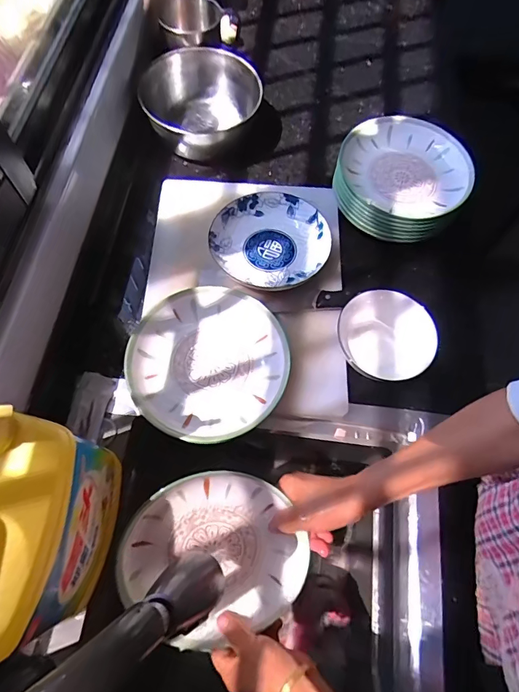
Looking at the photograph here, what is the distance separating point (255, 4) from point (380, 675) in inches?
52.83

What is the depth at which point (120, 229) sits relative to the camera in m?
0.64

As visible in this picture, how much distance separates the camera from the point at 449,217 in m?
0.61

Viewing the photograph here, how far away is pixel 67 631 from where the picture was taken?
0.46 meters

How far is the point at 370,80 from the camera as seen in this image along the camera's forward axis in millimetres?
835

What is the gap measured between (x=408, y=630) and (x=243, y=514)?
236mm

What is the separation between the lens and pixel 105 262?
61.6 centimetres

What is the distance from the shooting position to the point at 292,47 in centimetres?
86.8

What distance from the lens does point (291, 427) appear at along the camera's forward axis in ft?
1.84

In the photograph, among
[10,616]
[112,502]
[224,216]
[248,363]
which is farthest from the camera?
[224,216]

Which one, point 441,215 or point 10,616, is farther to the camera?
point 441,215

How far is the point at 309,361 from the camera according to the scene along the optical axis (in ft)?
1.92

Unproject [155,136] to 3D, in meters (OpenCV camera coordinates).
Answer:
(-0.173, -0.350, 0.690)

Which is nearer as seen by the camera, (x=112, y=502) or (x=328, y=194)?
(x=112, y=502)

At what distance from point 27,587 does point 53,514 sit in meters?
0.05

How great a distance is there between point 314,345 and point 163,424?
0.779 feet

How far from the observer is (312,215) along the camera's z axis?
2.110 ft

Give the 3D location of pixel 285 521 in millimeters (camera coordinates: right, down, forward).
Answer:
(27, 189, 443)

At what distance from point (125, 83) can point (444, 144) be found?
0.52 metres

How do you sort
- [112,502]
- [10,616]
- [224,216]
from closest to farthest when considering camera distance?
[10,616]
[112,502]
[224,216]

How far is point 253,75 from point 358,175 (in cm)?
27.4

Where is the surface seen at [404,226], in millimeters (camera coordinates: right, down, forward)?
(221, -182, 629)

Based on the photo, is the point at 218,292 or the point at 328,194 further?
the point at 328,194
